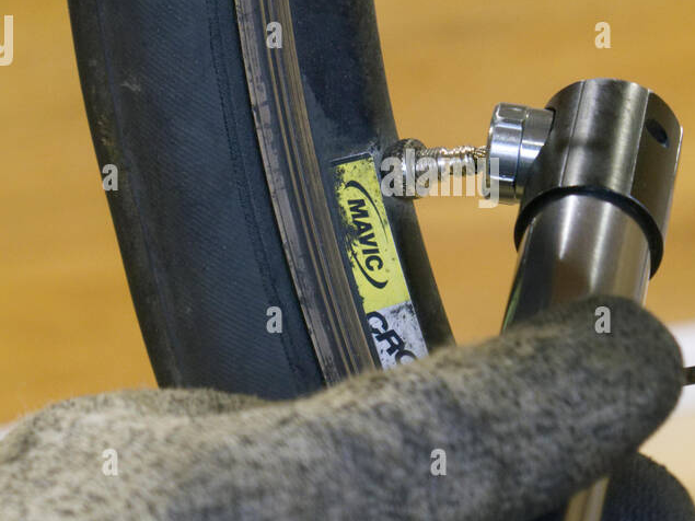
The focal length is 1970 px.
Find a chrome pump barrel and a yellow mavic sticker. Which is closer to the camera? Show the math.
Chrome pump barrel: pixel (563, 259), depth ≈ 32.0 cm
Yellow mavic sticker: pixel (368, 236), depth ≈ 38.3 cm
Compare the depths: 32.0 < 38.3
Closer: chrome pump barrel
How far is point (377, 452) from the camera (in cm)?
28.8
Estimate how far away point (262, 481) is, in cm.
28.9
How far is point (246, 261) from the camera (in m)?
0.37
